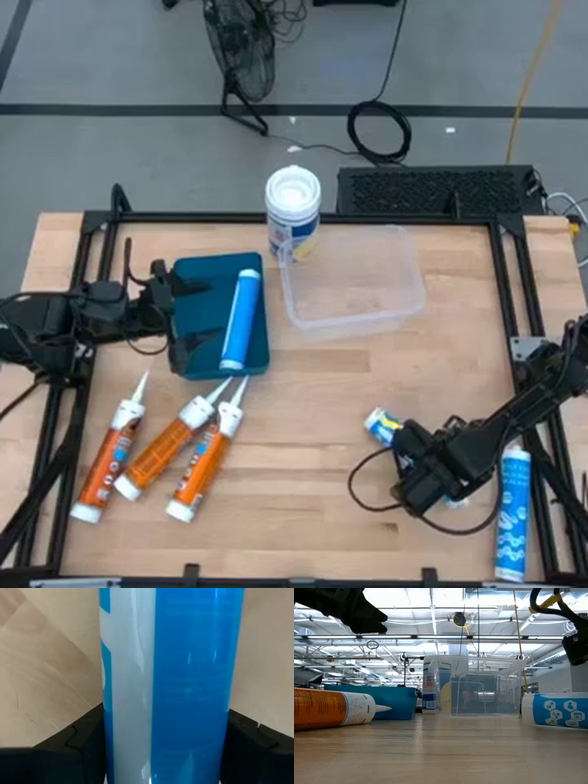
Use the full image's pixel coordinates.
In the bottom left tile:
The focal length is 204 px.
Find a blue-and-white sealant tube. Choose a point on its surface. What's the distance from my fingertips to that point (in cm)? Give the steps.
Where the fingertips would meet: pixel (156, 706), depth ≈ 10.9 cm
Blue-and-white sealant tube: pixel (174, 670), depth ≈ 6.3 cm
Forward = object depth - fingertip depth = 6.3 - 10.9 = -4.6 cm
Right of the fingertips ≈ 0.1 cm
Down from the fingertips ≈ -1.9 cm
Total distance = sqrt(forward^2 + right^2 + down^2) = sqrt((-4.6)^2 + 0.1^2 + (-1.9)^2) = 5.0 cm
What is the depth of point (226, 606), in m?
0.06
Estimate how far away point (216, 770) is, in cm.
7.7
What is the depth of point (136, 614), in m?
0.06
